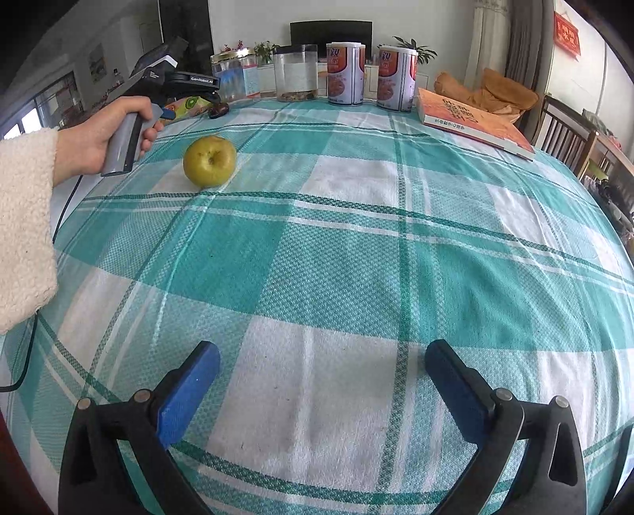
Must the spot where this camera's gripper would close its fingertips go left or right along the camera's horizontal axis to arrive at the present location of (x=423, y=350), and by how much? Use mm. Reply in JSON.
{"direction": "right", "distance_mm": 50}

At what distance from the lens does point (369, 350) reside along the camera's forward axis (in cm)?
11.1

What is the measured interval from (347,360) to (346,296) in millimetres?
35

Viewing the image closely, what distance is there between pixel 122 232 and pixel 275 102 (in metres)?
0.36

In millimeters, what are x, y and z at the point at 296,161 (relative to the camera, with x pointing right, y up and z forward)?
(-23, 107, 217)

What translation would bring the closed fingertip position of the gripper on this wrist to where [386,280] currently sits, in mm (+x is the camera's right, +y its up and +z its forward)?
(36, 32, 5)

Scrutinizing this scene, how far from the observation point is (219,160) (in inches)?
7.06

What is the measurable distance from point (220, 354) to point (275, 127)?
0.29 m

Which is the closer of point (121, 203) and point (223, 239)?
point (223, 239)

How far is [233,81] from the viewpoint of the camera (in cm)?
34.5

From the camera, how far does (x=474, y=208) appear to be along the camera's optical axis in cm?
17.2

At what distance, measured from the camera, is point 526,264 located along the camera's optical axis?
0.14 meters

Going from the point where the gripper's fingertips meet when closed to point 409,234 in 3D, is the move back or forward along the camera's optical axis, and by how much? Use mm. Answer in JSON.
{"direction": "forward", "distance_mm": 26}

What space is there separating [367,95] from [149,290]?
1.542 ft

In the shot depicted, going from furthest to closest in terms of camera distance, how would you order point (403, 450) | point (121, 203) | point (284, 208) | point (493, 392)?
1. point (121, 203)
2. point (284, 208)
3. point (403, 450)
4. point (493, 392)

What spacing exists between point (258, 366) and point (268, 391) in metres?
0.01

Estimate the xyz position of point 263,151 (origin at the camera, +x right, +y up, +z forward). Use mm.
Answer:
(-61, 130, 235)

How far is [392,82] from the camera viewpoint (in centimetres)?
29.2

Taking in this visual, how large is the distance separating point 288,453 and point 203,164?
0.21 meters

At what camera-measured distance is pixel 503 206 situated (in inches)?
6.90

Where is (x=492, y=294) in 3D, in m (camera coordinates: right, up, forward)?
(0.107, -0.013, 0.125)

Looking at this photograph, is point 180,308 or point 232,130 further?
point 232,130

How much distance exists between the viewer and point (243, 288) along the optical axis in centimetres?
13.3

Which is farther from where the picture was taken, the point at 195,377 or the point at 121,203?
the point at 121,203

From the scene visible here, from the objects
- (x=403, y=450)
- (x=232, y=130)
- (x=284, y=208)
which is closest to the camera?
(x=403, y=450)

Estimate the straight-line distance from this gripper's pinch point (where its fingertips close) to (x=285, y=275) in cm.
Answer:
4.1

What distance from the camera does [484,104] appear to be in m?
1.15
